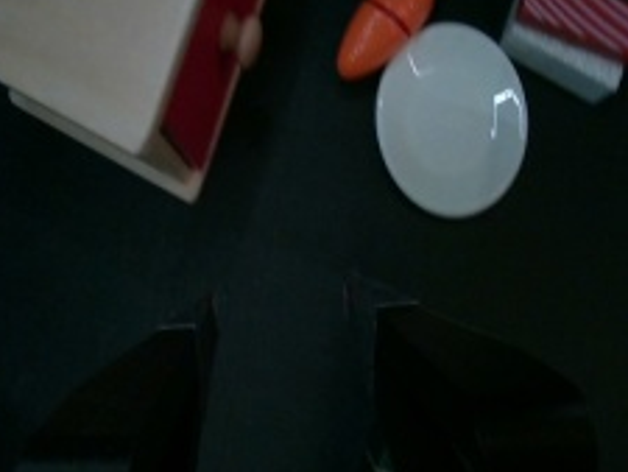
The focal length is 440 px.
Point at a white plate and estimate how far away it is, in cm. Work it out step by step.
Location: (450, 104)
Edge pixels: (378, 120), (526, 120)
Size in pixels = 526 - 378 = 148 px
Physical size ≈ 10.8 cm
Depth = focal length * physical size / size in pixels = 440 * 10.8 / 148 = 32.1 cm
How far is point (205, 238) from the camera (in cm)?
32.0
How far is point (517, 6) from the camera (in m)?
0.318
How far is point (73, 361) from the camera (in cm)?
31.6
